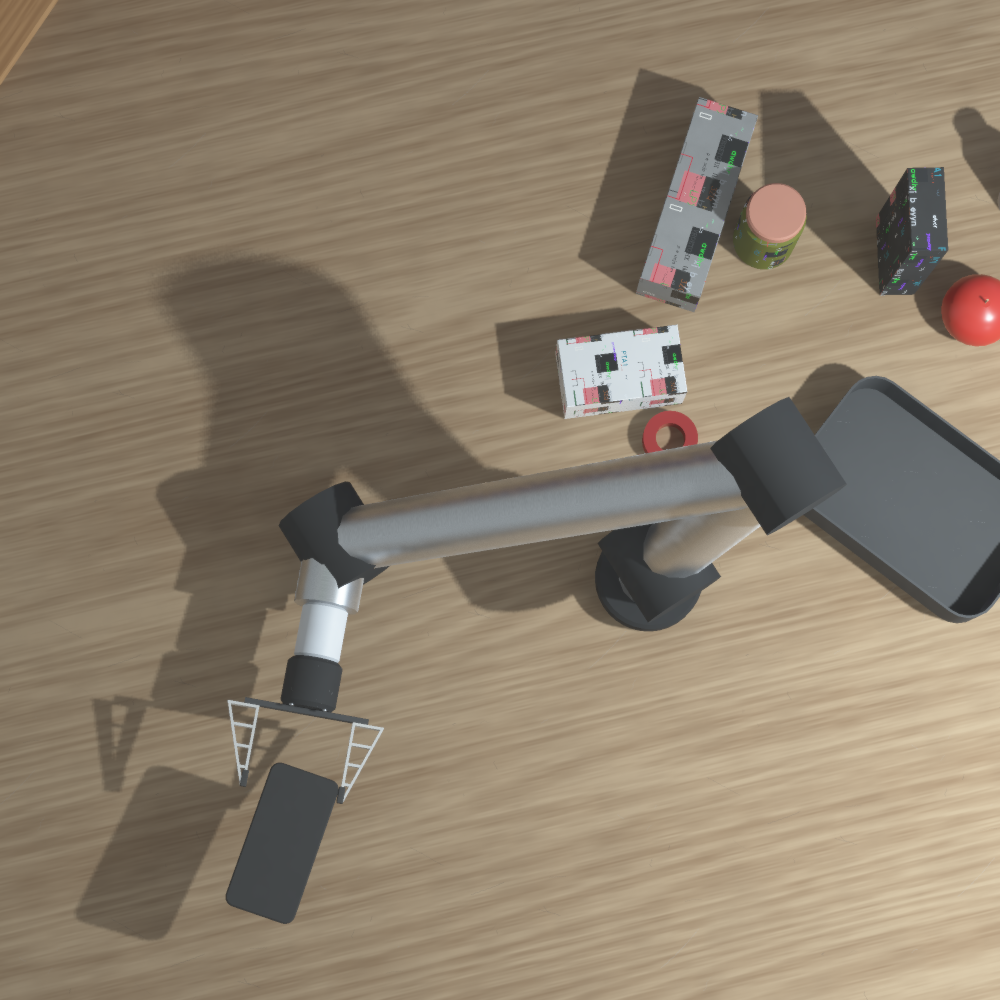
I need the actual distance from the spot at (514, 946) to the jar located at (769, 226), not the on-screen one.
0.80 m
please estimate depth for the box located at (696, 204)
2.37 m
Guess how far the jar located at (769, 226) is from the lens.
2.32 m
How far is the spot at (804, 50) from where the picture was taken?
2.47 m
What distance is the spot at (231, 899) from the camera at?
2.21 m
